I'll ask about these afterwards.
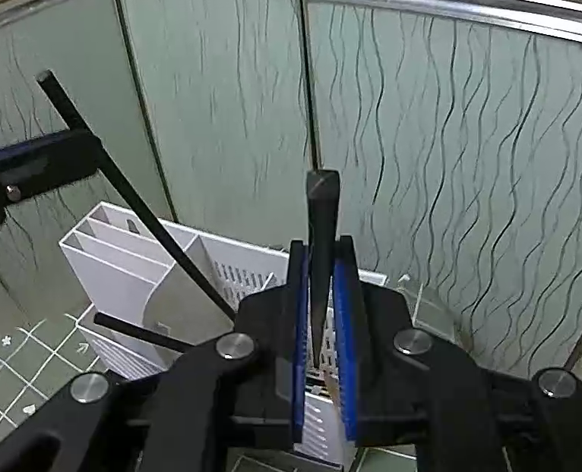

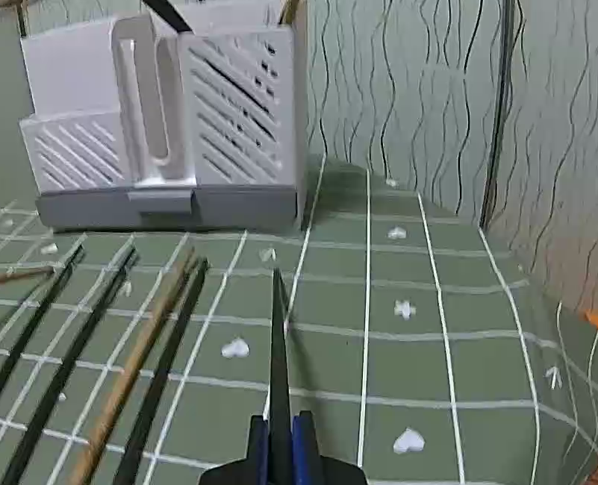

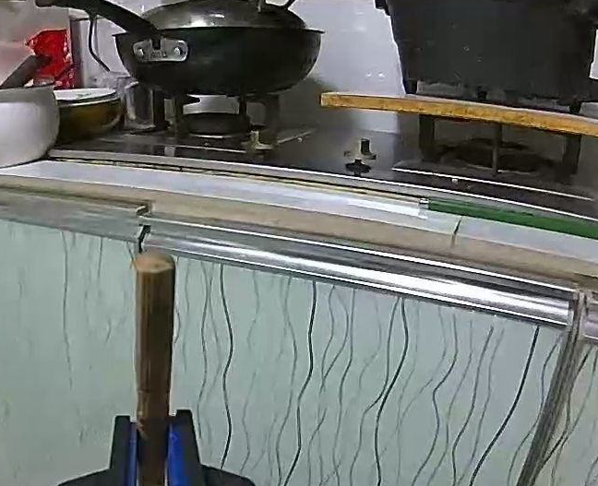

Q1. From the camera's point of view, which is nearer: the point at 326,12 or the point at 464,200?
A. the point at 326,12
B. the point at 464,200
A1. B. the point at 464,200

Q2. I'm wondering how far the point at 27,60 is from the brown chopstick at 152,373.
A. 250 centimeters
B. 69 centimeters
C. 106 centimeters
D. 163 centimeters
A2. B. 69 centimeters

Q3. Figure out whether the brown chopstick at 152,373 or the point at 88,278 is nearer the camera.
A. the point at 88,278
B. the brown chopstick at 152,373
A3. B. the brown chopstick at 152,373

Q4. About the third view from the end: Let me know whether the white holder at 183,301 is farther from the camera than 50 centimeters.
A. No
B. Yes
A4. A. No

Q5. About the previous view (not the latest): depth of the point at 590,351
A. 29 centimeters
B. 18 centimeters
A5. A. 29 centimeters

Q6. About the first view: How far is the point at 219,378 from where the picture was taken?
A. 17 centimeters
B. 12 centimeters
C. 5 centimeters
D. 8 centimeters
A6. D. 8 centimeters

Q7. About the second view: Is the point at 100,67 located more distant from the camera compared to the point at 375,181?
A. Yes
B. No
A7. B. No

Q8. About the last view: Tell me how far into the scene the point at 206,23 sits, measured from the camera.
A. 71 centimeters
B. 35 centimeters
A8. A. 71 centimeters

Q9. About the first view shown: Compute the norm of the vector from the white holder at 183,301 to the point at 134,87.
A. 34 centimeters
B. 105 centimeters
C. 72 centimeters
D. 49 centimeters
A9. C. 72 centimeters

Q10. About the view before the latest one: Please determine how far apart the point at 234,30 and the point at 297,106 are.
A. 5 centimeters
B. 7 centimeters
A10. B. 7 centimeters

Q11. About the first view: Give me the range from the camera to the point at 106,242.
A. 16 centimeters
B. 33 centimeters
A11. B. 33 centimeters

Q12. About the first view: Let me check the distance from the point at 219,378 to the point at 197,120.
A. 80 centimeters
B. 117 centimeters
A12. A. 80 centimeters

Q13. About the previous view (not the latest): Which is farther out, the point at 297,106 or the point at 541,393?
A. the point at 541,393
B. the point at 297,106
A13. B. the point at 297,106

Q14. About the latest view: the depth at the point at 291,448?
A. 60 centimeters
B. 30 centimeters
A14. A. 60 centimeters

